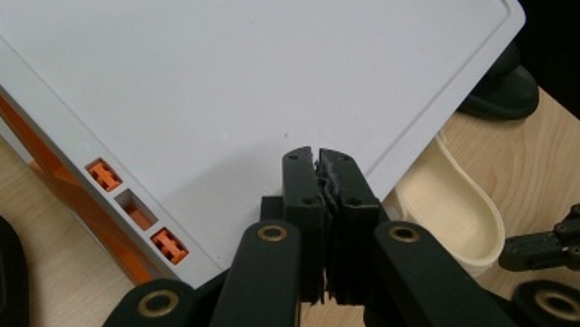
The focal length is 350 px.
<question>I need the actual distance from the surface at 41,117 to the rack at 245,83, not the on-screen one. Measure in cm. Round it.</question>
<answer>I get 6 centimetres.</answer>
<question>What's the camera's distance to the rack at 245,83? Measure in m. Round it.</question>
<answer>Approximately 0.13 metres.</answer>
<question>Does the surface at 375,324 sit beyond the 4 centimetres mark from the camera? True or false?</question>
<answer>True.</answer>
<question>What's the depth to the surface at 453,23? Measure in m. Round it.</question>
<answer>It's about 0.19 metres away.</answer>
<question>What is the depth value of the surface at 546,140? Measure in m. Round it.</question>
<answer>Its depth is about 0.45 metres.</answer>
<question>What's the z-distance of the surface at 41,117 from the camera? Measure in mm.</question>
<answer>Roughly 96 millimetres from the viewpoint.</answer>
